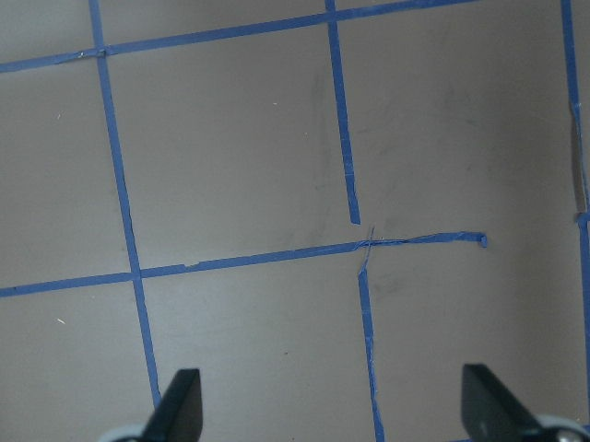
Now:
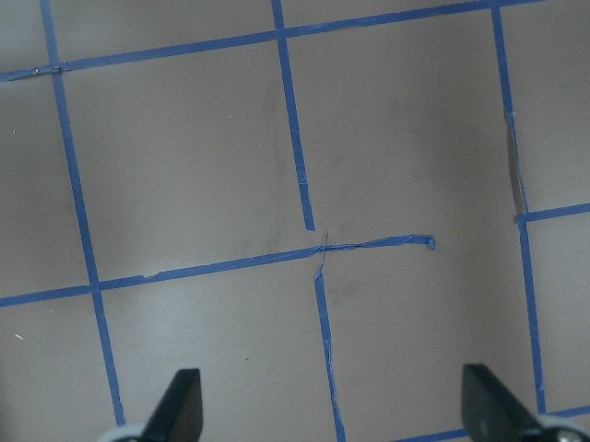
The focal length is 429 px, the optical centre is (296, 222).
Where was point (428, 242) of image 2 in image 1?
[480, 240]
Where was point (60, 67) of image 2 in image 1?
[105, 51]
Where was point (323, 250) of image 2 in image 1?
[368, 245]
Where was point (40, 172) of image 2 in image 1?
[83, 157]
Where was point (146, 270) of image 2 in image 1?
[187, 259]
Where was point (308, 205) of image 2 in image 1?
[354, 198]
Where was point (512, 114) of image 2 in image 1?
[577, 105]
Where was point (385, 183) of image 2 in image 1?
[437, 176]
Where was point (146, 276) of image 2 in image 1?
[187, 265]
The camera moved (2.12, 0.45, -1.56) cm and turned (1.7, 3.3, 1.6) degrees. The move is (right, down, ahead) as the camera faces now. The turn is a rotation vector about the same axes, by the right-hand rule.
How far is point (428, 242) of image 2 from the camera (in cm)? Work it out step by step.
In image 1: (480, 240)
Lens distortion: small
Without the rotation = (480, 240) rotated by (-1.7, -3.3, -1.6) degrees = (452, 248)
Disparity in x = 452 - 428 = 24 px
Pixels from centre = 452 - 296 = 156 px
Depth = (focal length * move right - pixels from centre * move ahead) / disparity = (429 * 2.12 - 156 * (-1.56)) / 24 = (909.48 - (-243.36)) / 24 = 1152.84 / 24 = 48.0 cm
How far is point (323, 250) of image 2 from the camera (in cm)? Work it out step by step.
In image 1: (368, 245)
Lens distortion: small
Without the rotation = (368, 245) rotated by (-1.7, -3.3, -1.6) degrees = (344, 256)
Disparity in x = 344 - 323 = 21 px
Pixels from centre = 344 - 296 = 48 px
Depth = (focal length * move right - pixels from centre * move ahead) / disparity = (429 * 2.12 - 48 * (-1.56)) / 21 = (909.48 - (-74.88)) / 21 = 984.36 / 21 = 46.9 cm
